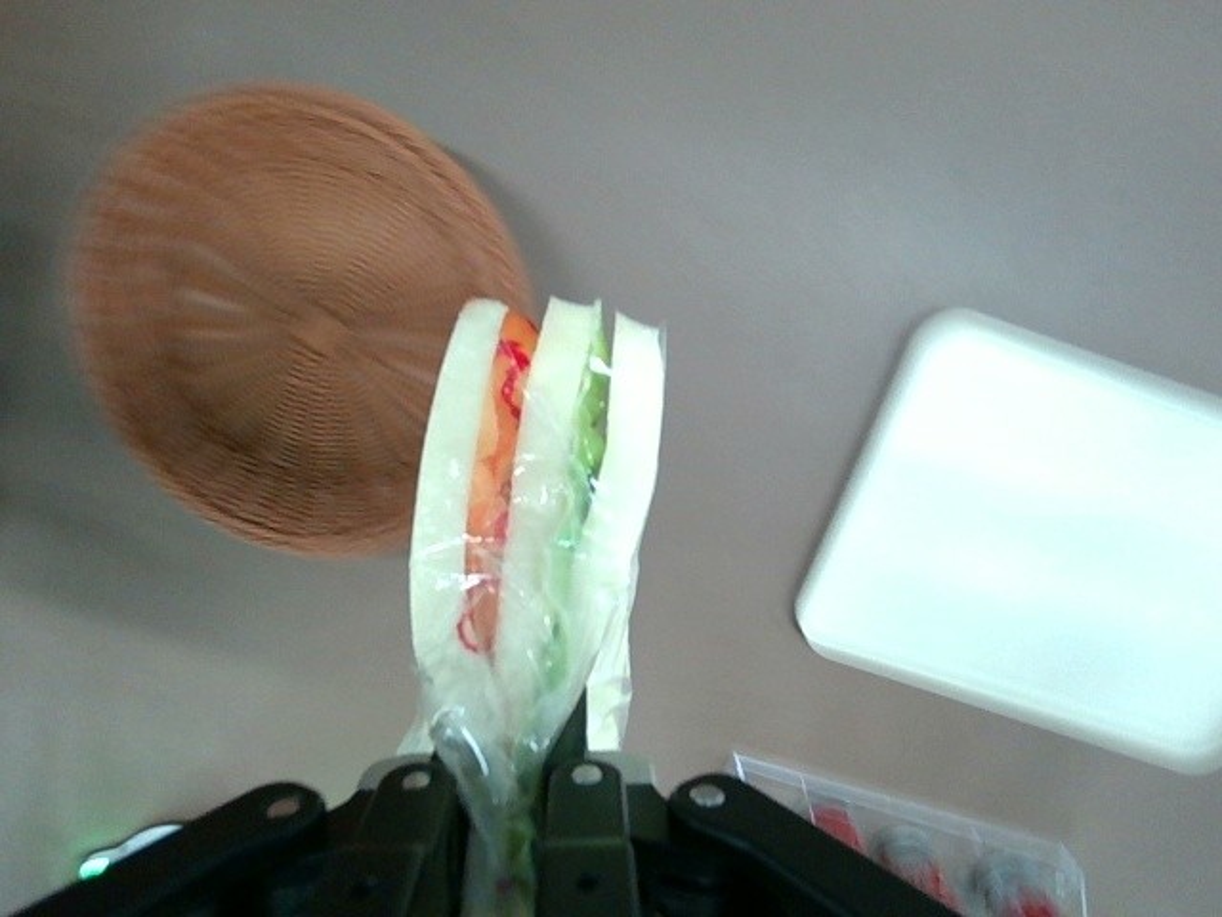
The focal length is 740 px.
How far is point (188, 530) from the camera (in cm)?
56.3
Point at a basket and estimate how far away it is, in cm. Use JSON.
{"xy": [268, 323], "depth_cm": 50.5}
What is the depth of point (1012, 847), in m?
0.627
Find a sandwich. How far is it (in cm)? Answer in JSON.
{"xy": [545, 507], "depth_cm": 13.9}
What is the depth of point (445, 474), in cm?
14.4
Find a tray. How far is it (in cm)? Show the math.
Location: (1041, 535)
Edges: (997, 714), (1112, 361)
Span in pixels = √((1112 − 997)² + (714 − 361)²) = 371 px
Actual span ≈ 28.6 cm
Distance = focal length × actual span / span in pixels = 740 × 28.6 / 371 = 57.0 cm
